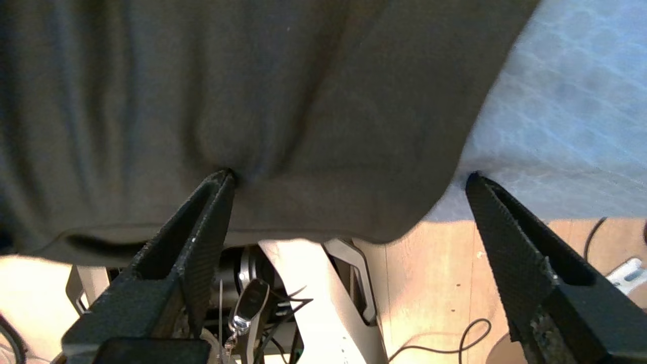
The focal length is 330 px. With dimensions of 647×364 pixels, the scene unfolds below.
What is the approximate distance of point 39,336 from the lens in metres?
1.06

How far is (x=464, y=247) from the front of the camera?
712mm

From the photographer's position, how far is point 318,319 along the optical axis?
1.659 feet

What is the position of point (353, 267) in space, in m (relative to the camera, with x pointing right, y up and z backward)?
(0.047, -0.136, -0.542)

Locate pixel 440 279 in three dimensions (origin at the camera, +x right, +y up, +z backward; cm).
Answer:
(27.1, -22.2, -76.5)

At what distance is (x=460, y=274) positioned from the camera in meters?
0.74

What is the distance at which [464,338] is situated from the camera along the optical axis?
827 mm

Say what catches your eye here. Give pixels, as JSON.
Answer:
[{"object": "sheet", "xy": [565, 100]}, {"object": "hanging black fabric", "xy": [252, 100]}]

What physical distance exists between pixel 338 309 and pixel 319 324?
0.04m

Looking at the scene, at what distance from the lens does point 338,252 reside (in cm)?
53.2

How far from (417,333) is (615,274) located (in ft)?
1.48

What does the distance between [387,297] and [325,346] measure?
0.35 metres

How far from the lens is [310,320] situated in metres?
0.51

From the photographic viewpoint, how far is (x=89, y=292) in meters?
0.58

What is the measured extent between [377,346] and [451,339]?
1.228 ft
